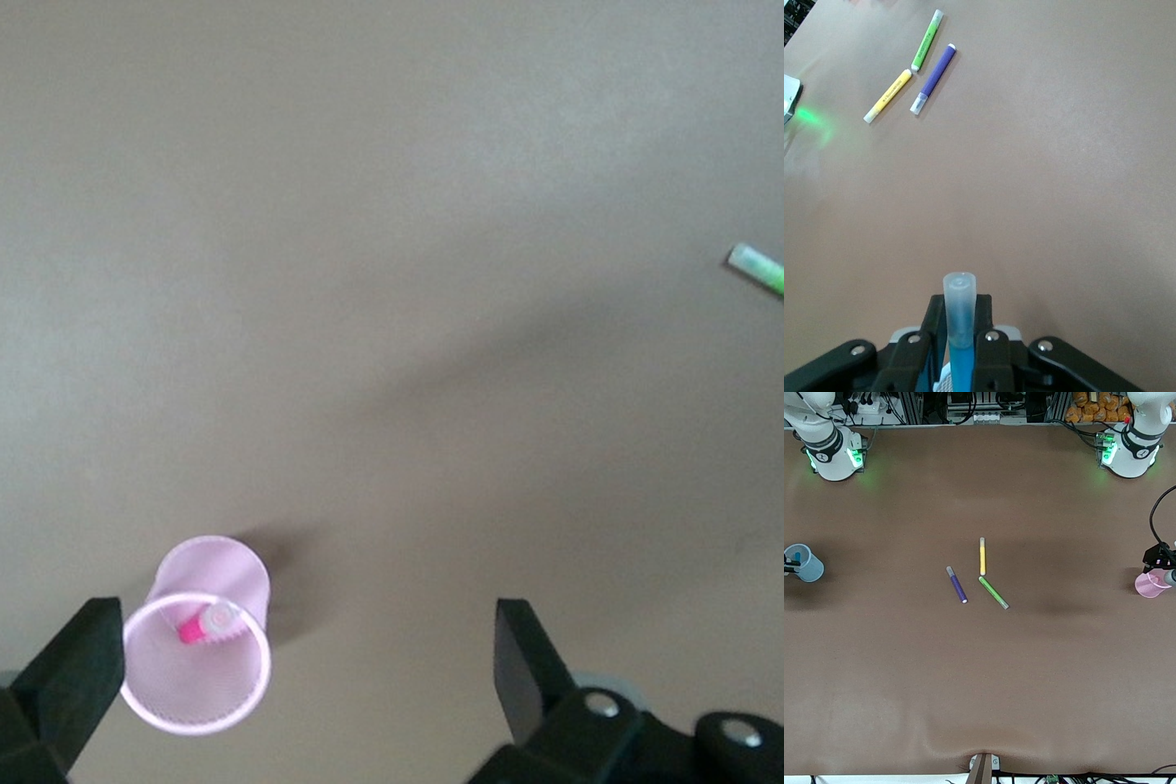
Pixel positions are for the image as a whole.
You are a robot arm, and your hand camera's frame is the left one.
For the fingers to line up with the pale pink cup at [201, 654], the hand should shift ninety-eight millimetres left.
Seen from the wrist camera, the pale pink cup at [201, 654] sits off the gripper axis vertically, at one hundred forty-seven millimetres down.
